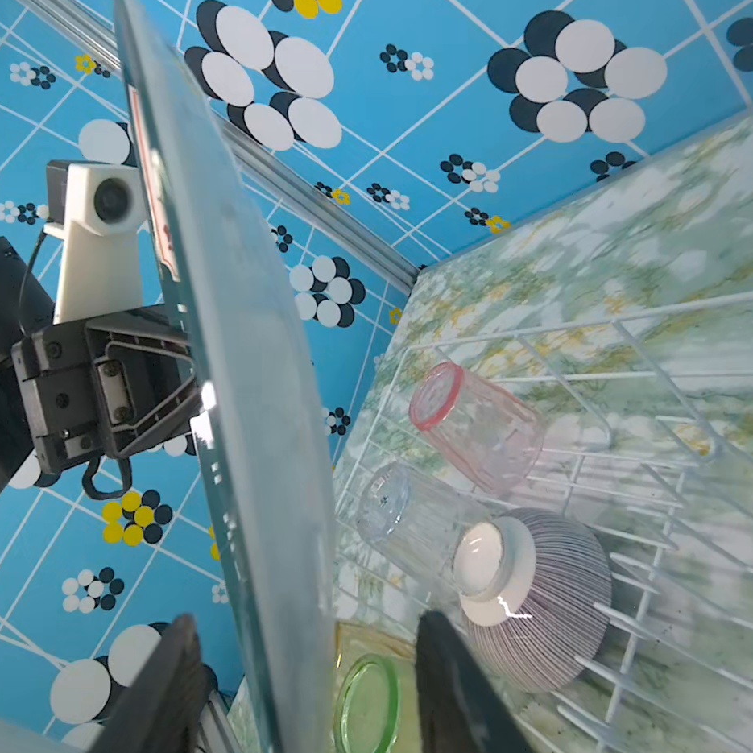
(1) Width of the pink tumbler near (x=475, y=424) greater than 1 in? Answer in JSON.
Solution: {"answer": true}
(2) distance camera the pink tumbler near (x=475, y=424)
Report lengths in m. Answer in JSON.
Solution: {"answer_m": 0.446}
